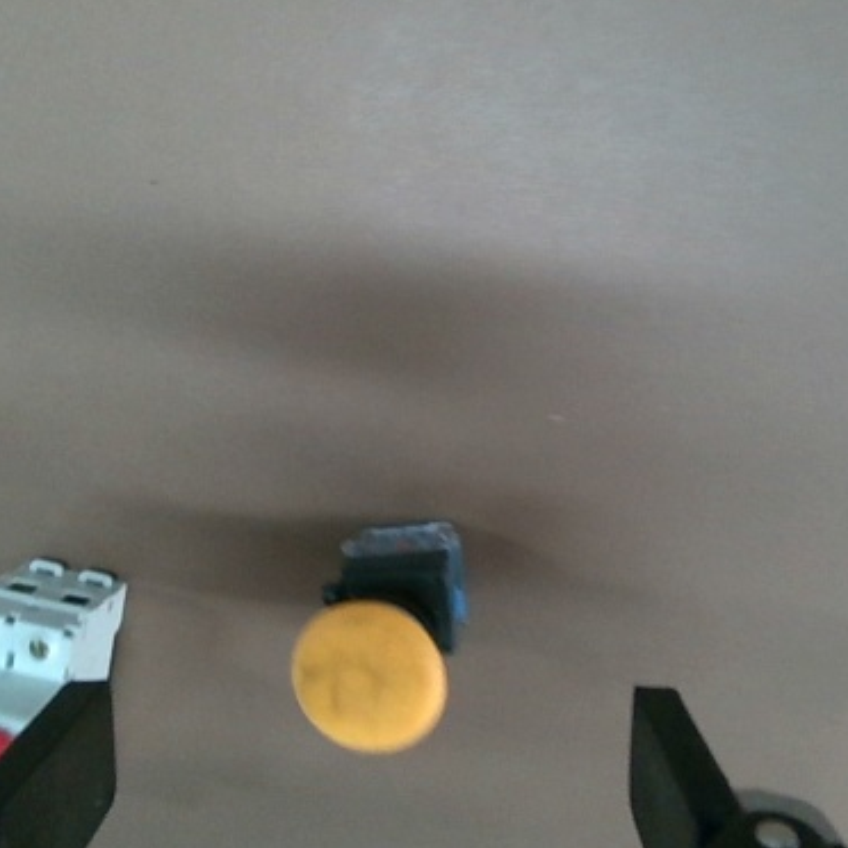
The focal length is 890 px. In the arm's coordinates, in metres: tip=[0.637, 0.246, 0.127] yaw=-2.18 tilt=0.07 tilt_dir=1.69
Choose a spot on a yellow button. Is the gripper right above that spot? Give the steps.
Yellow button: at (370, 675)
Spot straight below the gripper: (422, 506)
Offset right in the image ≈ -0.010 m
Offset up in the image ≈ -0.021 m
Image right, in the arm's axes = (cos(yaw), sin(yaw)) = (cos(-2.18), sin(-2.18)) = (-0.572, -0.820)
Image up, in the arm's axes = (-sin(yaw), cos(yaw)) = (0.820, -0.572)
Move = offset right * image right + offset up * image up = -0.010 * (-0.572, -0.820) + (-0.021) * (0.820, -0.572) = (-0.011, 0.020) m
Target = tip + move = (0.637, 0.246) + (-0.011, 0.020) = (0.626, 0.266) m
Length of the move = sqrt((-0.011)^2 + 0.020^2) = 0.023 m
Lined up (within 0.02 m)? 0.023 >= 0.02, so no
